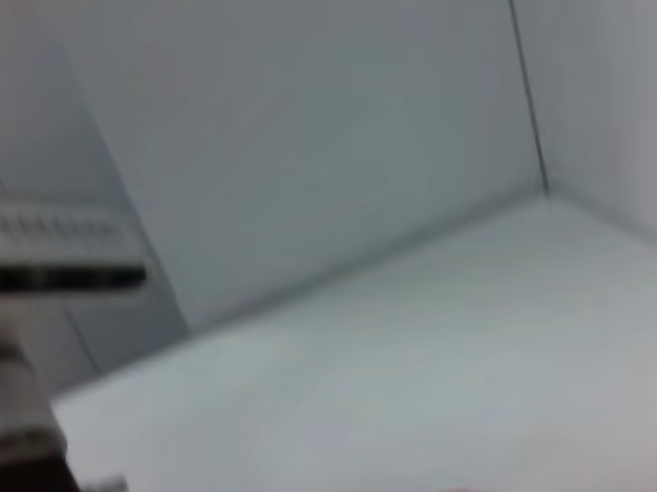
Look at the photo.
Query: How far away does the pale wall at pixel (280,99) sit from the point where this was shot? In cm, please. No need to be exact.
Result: Approximately 72 centimetres.
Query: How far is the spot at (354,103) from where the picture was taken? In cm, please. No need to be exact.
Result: I'd estimate 73 centimetres.
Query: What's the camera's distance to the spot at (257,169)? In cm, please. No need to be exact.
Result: 74 centimetres.
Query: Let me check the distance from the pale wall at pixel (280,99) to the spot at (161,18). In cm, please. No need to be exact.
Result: Best guess: 13 centimetres.
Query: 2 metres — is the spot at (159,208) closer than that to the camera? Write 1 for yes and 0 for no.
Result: 1
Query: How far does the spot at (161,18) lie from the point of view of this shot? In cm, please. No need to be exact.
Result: About 67 centimetres from the camera.
